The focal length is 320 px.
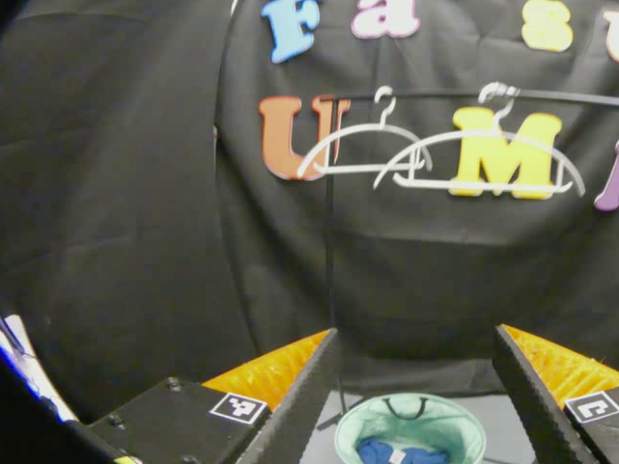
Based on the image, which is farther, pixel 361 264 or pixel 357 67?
pixel 361 264

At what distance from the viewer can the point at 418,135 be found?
77.8 centimetres

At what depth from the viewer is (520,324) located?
931mm

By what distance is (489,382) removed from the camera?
1.089 meters

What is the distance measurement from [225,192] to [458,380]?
49.56 inches

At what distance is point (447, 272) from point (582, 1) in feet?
3.782

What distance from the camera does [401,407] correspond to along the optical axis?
2.231 feet

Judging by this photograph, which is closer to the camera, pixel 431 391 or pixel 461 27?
pixel 461 27

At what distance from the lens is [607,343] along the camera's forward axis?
2.321ft

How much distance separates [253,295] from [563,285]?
1170mm

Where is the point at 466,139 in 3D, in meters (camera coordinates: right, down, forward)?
(0.417, -0.289, 0.720)

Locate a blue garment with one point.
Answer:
[403,459]

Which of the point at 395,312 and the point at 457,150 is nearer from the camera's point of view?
the point at 457,150

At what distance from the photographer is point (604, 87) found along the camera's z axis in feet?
1.574

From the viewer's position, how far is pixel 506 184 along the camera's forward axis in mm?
731

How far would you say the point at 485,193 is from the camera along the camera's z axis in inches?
30.01

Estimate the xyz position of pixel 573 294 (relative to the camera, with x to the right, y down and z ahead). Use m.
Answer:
(0.891, 0.295, 0.774)

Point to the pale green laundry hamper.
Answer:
[448,431]

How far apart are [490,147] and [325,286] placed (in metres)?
0.781
